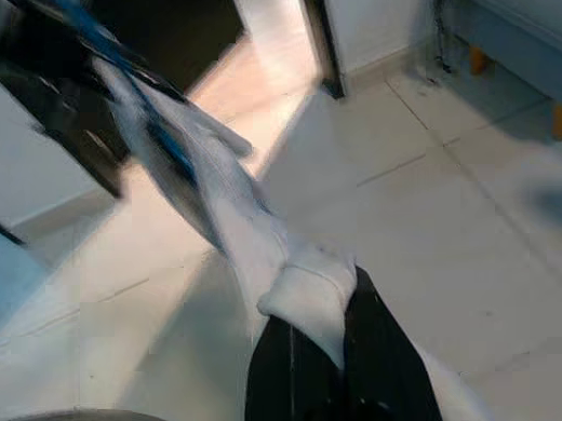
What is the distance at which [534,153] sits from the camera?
3.318 ft

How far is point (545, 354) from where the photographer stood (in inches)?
31.90

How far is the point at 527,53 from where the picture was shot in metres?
0.929

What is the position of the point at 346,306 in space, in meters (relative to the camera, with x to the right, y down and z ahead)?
(0.012, 0.017, 0.078)

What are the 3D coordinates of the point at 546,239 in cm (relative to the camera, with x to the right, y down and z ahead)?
(55.2, 6.0, 89.8)

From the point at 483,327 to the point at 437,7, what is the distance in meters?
0.742

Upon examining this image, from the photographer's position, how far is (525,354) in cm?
81.8

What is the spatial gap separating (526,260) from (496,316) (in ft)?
0.451

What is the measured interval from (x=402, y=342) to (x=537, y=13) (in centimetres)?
100.9

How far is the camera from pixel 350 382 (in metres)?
0.067

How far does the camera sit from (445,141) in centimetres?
110.4

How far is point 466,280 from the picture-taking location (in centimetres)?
90.1

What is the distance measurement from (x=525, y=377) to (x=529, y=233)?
0.292 meters

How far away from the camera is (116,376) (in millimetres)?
1007

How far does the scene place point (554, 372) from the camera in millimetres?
795

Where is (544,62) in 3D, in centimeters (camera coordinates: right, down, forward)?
(55.2, -31.2, 90.6)
